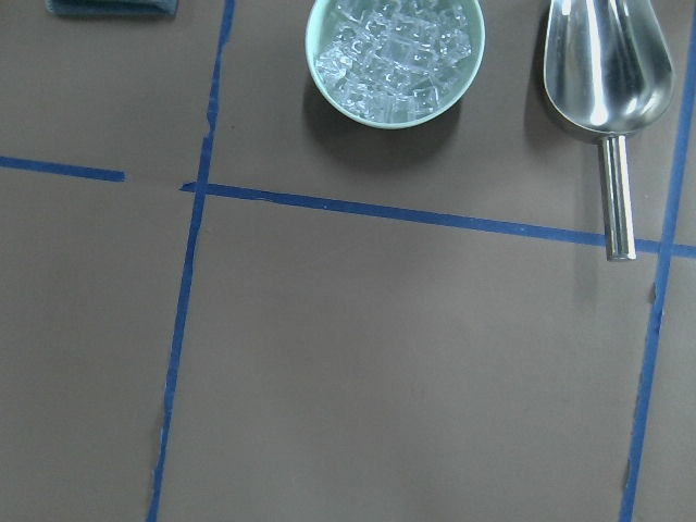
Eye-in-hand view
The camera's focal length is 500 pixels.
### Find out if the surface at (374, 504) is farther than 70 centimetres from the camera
no

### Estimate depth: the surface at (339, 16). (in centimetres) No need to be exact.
about 40 centimetres

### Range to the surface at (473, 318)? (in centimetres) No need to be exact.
about 43 centimetres

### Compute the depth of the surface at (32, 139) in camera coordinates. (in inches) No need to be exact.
about 18 inches

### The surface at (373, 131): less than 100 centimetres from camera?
yes

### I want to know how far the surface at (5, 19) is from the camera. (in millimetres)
about 463 millimetres

